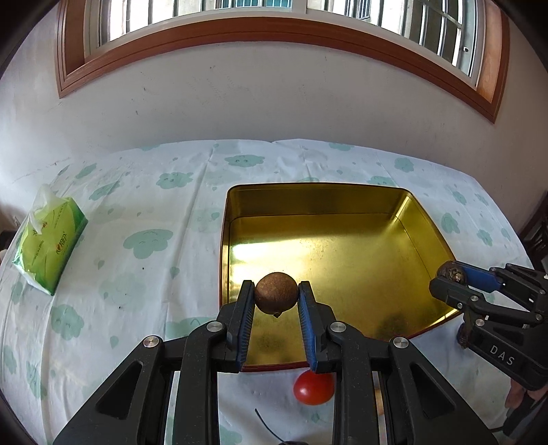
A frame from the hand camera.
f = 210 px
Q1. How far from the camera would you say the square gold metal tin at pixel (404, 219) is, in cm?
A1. About 25.3 cm from the camera.

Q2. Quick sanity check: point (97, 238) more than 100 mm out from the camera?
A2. Yes.

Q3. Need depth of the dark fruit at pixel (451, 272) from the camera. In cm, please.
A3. Approximately 12.8 cm.

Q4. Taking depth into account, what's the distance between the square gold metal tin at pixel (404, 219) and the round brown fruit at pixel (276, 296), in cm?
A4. My estimate is 23.7 cm.

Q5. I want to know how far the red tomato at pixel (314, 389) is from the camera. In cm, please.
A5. That's 11.5 cm.

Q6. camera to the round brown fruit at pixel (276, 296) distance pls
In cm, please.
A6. Maybe 10.7 cm.

